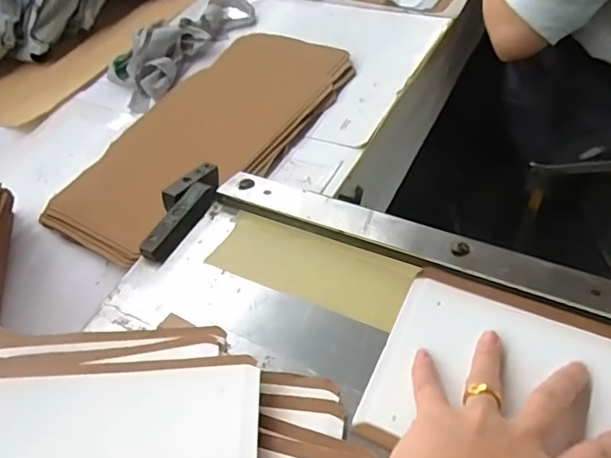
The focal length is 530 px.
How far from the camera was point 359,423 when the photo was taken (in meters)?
0.315

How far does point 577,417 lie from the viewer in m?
0.304

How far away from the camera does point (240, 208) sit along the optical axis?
43.8 centimetres

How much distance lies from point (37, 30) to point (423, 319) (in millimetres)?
767

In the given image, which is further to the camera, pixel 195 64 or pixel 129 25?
pixel 129 25

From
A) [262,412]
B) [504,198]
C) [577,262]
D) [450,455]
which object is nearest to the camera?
[450,455]

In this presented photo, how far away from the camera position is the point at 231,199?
1.439ft

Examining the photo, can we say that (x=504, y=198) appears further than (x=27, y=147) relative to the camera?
Yes

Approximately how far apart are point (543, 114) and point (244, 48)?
1.792ft

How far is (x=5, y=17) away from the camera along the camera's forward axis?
789 millimetres

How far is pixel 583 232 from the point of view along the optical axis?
5.231 feet

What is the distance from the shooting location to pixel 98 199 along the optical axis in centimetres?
61.0

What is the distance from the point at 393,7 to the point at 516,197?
473 millimetres

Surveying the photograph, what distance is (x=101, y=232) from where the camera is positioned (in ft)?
1.933

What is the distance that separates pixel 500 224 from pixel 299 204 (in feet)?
2.636

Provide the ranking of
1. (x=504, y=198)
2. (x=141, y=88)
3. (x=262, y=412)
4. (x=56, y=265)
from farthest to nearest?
(x=504, y=198) → (x=141, y=88) → (x=56, y=265) → (x=262, y=412)

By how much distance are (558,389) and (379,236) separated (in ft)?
0.522

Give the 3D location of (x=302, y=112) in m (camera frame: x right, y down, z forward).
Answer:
(-0.004, -0.155, 0.697)

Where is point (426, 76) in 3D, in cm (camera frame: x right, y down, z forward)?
(18.0, -22.6, 78.0)

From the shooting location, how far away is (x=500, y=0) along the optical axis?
71.1 cm

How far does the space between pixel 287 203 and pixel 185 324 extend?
126 millimetres

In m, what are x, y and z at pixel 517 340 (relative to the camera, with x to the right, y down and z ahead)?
(0.138, 0.072, 0.342)

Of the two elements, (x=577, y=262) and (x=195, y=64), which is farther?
(x=577, y=262)
